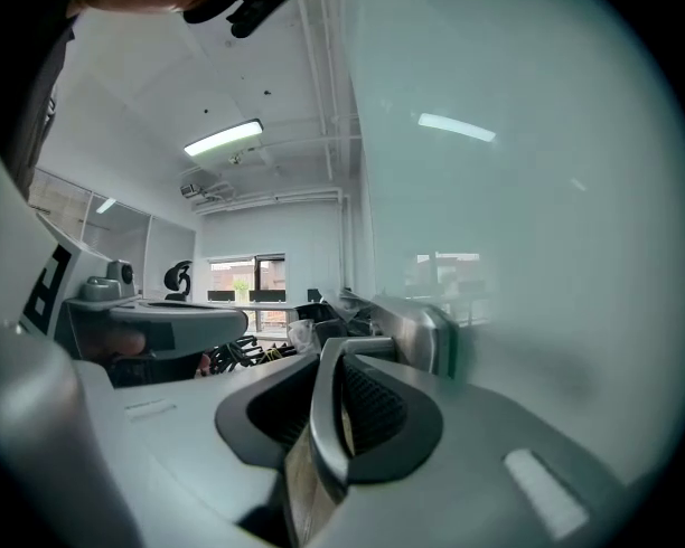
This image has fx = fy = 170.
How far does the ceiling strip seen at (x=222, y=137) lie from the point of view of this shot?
Roughly 1.48 metres
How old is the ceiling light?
The photo doesn't show how old the ceiling light is.
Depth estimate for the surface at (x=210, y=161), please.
Roughly 2.52 metres
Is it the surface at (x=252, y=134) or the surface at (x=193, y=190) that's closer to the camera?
The surface at (x=252, y=134)
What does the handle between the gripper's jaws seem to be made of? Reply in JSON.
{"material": "metal"}
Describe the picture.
A fisheye view from a gripper shows its dark-padded jaws around a metal handle on a pale, glossy panel, with a white room, a lit ceiling light and a window behind.
